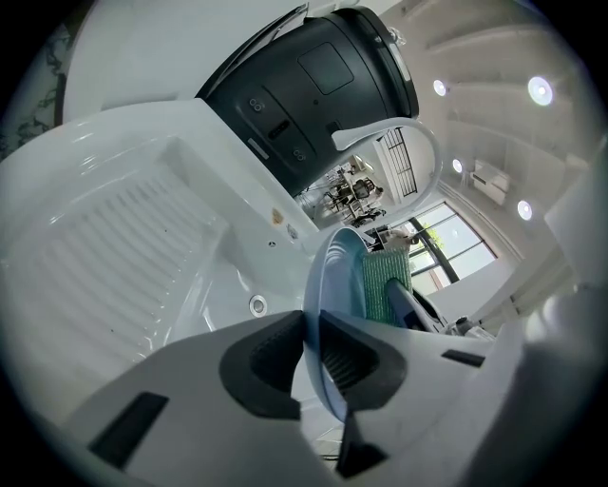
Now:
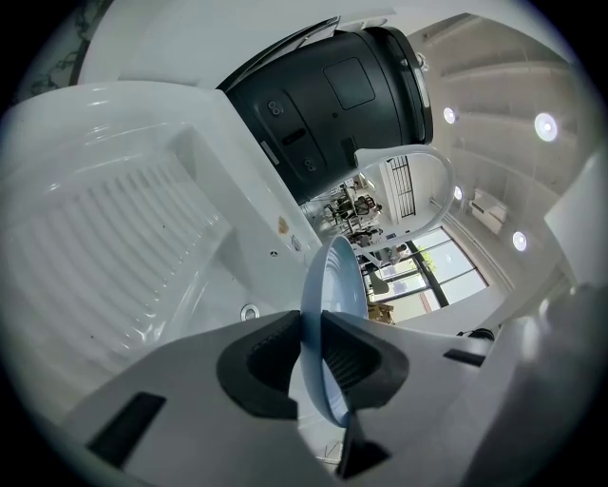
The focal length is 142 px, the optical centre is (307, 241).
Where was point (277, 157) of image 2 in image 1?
[266, 151]
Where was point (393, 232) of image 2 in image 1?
[396, 212]
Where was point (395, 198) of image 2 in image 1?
[395, 177]
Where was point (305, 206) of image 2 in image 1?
[304, 197]
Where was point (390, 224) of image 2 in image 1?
[393, 205]
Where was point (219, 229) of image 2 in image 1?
[218, 228]
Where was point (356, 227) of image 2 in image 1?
[359, 212]
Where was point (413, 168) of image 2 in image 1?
[410, 145]
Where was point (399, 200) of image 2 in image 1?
[399, 179]
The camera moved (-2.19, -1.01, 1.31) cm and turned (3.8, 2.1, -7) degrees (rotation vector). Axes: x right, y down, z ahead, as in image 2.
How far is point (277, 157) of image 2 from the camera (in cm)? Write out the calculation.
Match in image 1: (266, 151)
Lens distortion: too large to triangulate
Depth ≈ 48.2 cm
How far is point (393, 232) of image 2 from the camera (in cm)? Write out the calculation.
Match in image 1: (396, 212)
Lens distortion: too large to triangulate
Depth ≈ 592.9 cm
